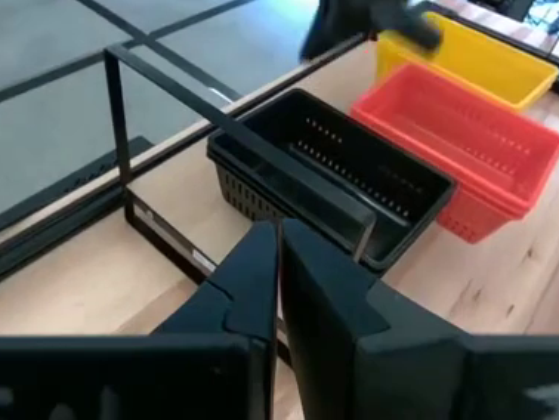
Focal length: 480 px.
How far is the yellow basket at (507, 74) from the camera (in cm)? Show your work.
Real size: about 18.4 cm
Opposite edges: (378, 39), (554, 80)
Size in the image = sqrt((554 - 378)^2 + (80 - 39)^2) = 181 px
Distance from the camera = focal length * real size / size in the image = 480 * 18.4 / 181 = 48.8 cm
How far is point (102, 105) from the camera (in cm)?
193.5
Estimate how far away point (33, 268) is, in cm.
39.3
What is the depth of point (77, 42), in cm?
227.7
